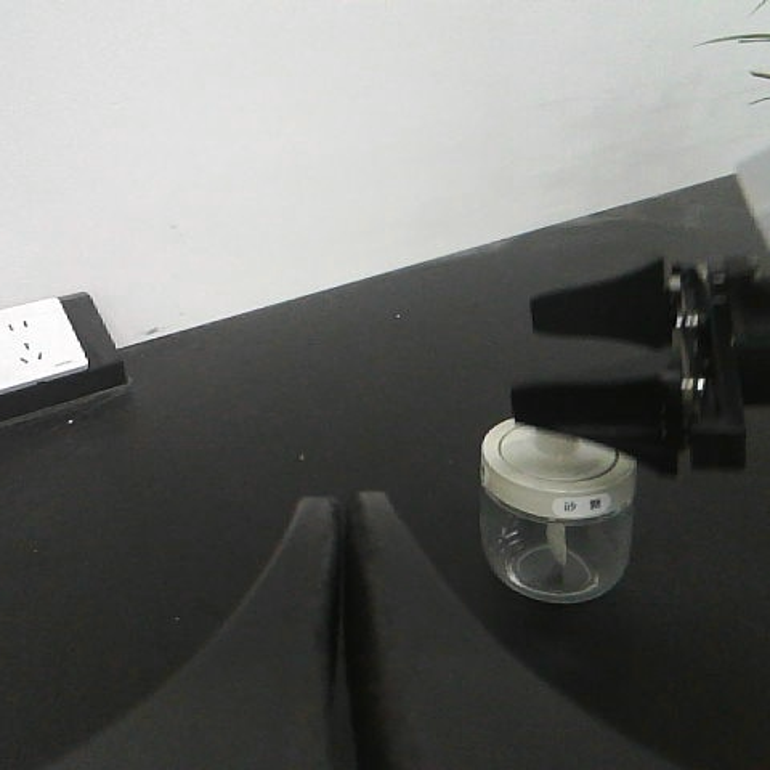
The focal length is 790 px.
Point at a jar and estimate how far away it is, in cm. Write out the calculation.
Pixel: (557, 493)
Endpoints: (481, 507), (631, 517)
Size in pixels = √((631 - 481)² + (517 - 507)²) = 150 px
True size ≈ 7.5 cm
Depth = focal length · true size / size in pixels = 790 · 7.5 / 150 = 39.5 cm
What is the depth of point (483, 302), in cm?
84.6
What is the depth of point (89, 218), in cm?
75.4
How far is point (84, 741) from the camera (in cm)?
37.3
